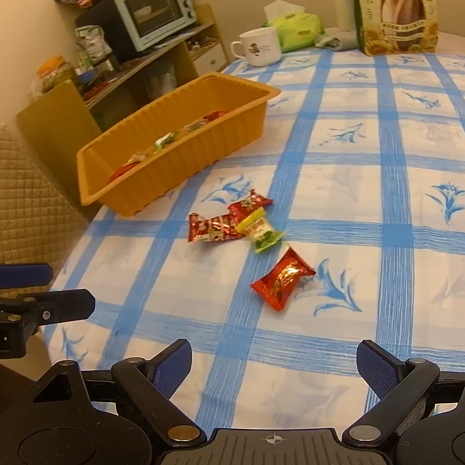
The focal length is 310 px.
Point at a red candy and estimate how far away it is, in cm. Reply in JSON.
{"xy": [282, 278], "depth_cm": 23.8}
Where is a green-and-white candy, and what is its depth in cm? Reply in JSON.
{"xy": [259, 230], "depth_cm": 28.0}
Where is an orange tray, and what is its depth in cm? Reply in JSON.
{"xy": [175, 158], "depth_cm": 33.2}
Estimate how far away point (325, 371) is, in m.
0.208
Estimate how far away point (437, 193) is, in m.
0.275
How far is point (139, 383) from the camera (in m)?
0.075
